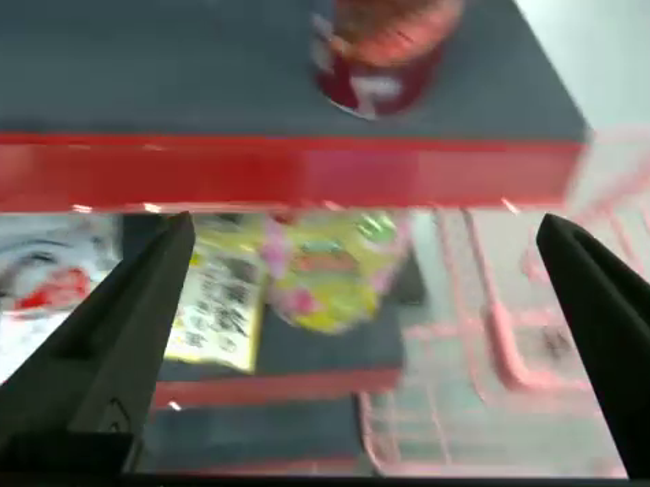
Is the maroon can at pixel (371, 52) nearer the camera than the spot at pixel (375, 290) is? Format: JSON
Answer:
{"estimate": true}
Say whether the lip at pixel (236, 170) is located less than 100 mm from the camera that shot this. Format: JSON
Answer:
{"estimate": false}
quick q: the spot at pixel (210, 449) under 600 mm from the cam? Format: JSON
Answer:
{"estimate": false}
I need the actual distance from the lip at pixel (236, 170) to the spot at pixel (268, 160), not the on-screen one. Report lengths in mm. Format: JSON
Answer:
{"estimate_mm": 18}
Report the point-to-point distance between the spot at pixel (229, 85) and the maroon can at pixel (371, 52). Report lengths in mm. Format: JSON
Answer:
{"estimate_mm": 81}
